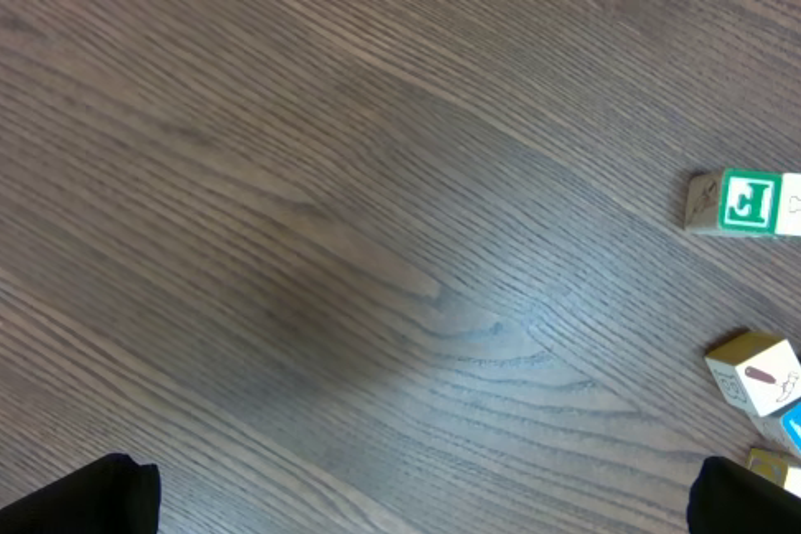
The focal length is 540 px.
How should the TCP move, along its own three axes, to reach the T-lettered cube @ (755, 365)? You'd move 0.179 m to the right, 0.077 m down and 0.157 m forward.
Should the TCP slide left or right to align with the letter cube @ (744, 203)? It's right for the letter cube @ (744, 203).
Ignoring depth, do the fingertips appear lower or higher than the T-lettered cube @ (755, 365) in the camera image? In the camera image, the fingertips appear lower than the T-lettered cube @ (755, 365).
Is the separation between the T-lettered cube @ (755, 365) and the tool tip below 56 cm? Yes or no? Yes.
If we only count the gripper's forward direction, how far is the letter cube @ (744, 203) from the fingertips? The letter cube @ (744, 203) is 0.187 m ahead.
